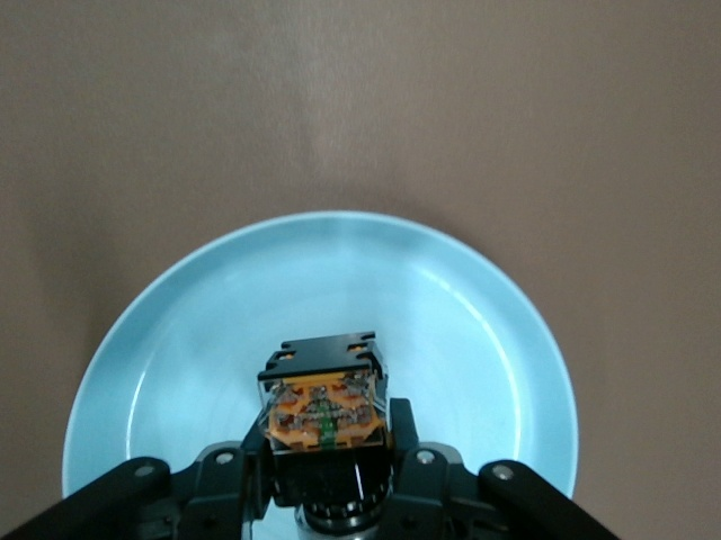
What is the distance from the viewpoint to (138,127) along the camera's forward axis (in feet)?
0.515

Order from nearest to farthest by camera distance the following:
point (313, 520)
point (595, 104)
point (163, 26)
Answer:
point (313, 520) < point (163, 26) < point (595, 104)

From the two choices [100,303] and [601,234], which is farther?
[601,234]

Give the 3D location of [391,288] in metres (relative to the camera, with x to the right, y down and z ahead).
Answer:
(0.011, 0.005, 0.171)

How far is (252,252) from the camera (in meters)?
0.157

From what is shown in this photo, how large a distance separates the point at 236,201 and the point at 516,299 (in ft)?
0.370

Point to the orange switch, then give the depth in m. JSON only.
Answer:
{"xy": [325, 407], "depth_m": 0.132}

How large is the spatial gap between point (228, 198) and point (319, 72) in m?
0.059

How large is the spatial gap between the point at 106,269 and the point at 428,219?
0.123 metres

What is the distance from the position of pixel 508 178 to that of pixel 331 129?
7.4 cm

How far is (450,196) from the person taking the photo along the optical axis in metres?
0.176

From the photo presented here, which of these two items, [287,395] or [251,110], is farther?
[251,110]

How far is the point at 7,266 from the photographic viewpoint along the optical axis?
0.155 metres

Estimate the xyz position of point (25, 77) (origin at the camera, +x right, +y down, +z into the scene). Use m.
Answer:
(-0.118, -0.069, 0.151)

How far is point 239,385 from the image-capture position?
0.546ft

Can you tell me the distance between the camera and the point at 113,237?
15.9cm

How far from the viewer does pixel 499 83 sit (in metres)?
0.175

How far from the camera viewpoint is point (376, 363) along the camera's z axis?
0.141 metres
